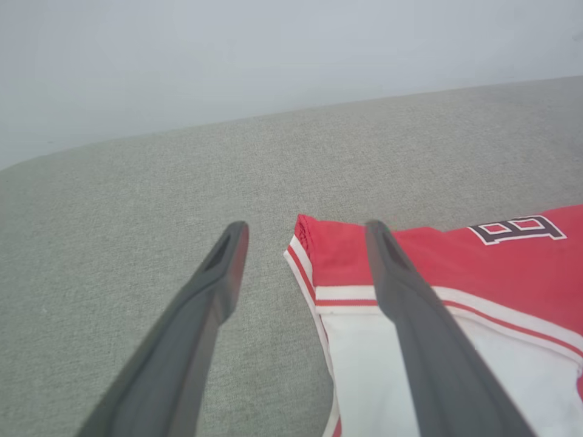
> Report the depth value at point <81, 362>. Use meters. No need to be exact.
about 0.21 m
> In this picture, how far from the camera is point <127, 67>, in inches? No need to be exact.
about 20 in
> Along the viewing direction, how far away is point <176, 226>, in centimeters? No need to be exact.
about 28 cm
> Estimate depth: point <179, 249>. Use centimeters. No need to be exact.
about 26 cm
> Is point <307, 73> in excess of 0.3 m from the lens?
yes
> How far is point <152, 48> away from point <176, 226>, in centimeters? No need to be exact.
about 37 cm
